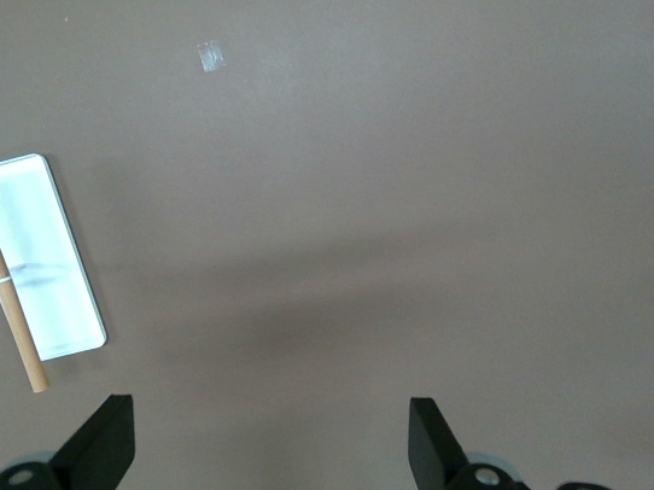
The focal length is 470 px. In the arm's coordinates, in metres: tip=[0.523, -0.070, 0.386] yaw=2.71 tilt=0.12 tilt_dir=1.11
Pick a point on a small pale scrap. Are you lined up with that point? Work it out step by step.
Small pale scrap: at (211, 58)
Where the gripper would land: (295, 215)
Gap right in the picture ≈ -0.088 m
Gap up in the picture ≈ 0.177 m
Picture right, in the arm's axes = (cos(yaw), sin(yaw)) = (cos(2.71), sin(2.71)) = (-0.908, 0.418)
Picture up, in the arm's axes = (-sin(yaw), cos(yaw)) = (-0.418, -0.908)
Move = gap right × picture right + gap up × picture up = -0.088 × (-0.908, 0.418) + 0.177 × (-0.418, -0.908) = (0.006, -0.198) m
Target = tip + move = (0.523, -0.070) + (0.006, -0.198) = (0.529, -0.268) m
Length of the move = √(0.006² + (-0.198)²) = 0.198 m
Lined up (within 0.02 m)? 0.198 ≥ 0.02, so no
